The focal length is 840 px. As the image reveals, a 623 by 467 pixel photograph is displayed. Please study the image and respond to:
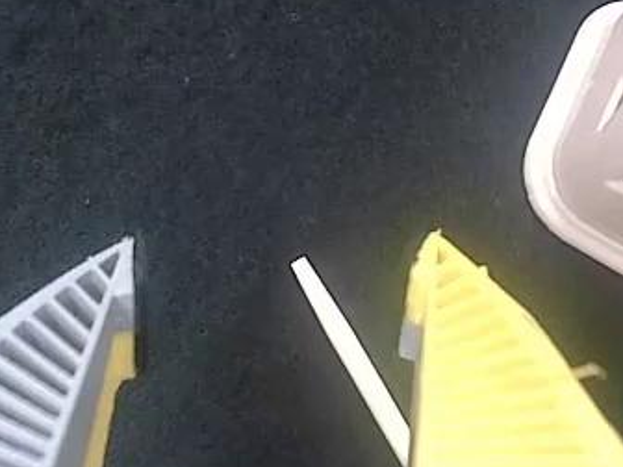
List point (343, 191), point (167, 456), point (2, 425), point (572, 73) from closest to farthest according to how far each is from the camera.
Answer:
point (2, 425) → point (167, 456) → point (343, 191) → point (572, 73)

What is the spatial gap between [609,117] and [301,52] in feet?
0.241

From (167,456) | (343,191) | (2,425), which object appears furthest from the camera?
(343,191)

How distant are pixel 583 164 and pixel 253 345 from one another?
8.8 centimetres

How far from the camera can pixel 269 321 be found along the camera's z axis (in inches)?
7.77

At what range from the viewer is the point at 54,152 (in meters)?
0.191

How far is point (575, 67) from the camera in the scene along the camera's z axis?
22.9 centimetres

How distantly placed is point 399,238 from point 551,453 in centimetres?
11.7

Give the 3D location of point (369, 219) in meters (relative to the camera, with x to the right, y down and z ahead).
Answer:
(0.014, -0.003, 0.208)

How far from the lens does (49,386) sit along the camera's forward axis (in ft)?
0.326

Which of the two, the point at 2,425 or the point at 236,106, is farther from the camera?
the point at 236,106

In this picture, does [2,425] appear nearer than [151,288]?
Yes

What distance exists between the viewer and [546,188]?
0.218m

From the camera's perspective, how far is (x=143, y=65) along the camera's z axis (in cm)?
20.0

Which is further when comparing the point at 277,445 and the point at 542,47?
the point at 542,47

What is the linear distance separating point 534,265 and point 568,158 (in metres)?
0.028

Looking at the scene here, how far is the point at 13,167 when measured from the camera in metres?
0.188

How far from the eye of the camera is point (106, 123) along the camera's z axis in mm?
195

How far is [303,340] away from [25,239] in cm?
6.7

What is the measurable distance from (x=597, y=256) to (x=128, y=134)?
11.9cm

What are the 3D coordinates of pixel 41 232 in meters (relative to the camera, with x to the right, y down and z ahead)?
(-0.061, 0.000, 0.187)

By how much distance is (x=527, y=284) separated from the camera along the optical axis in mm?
216

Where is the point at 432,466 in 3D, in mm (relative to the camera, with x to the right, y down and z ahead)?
(12, 24, 93)
